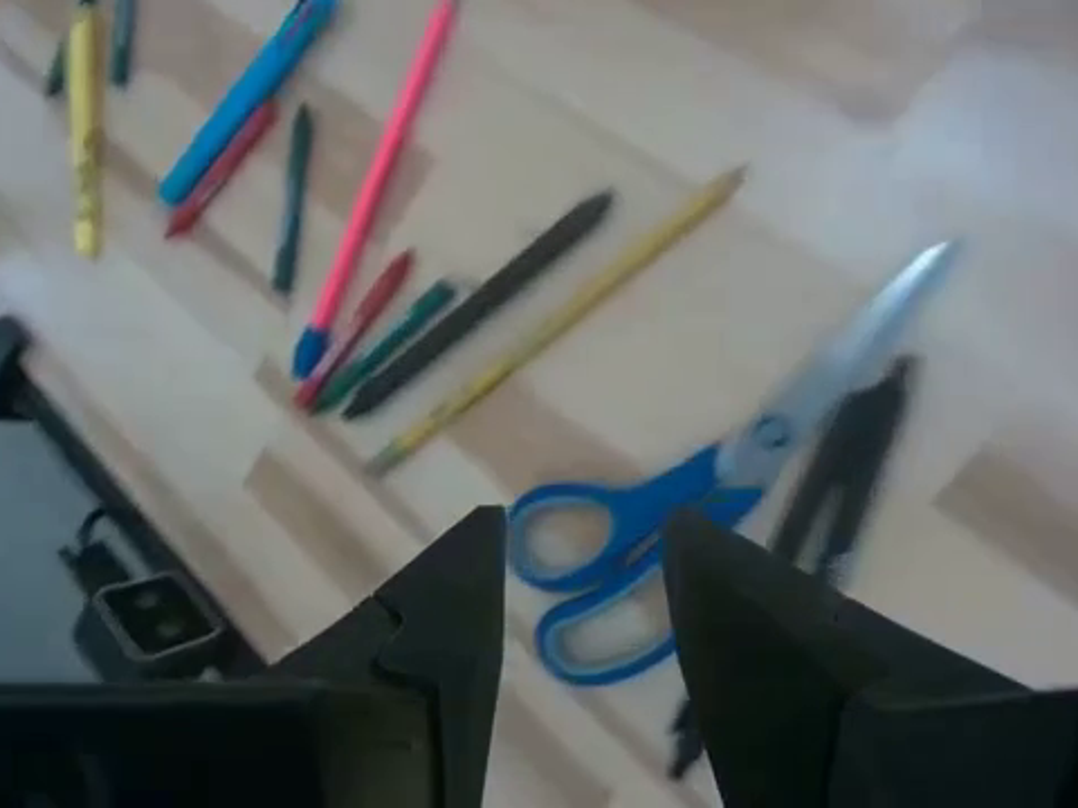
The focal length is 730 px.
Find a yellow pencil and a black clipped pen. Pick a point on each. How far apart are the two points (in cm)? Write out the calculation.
Yellow pencil: pixel (645, 248), depth ≈ 26.6 cm
Black clipped pen: pixel (582, 221), depth ≈ 27.7 cm
Offset in the image plane ≈ 2.5 cm
Depth offset = 27.7 − 26.6 = 1.1 cm
Total distance = √(offset in the image plane² + depth offset²) = √(2.5² + 1.1²) = 2.7 cm
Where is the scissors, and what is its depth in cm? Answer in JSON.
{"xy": [717, 483], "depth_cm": 24.9}
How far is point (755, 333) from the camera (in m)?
0.251
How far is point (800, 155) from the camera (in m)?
0.247
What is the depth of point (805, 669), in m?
0.064
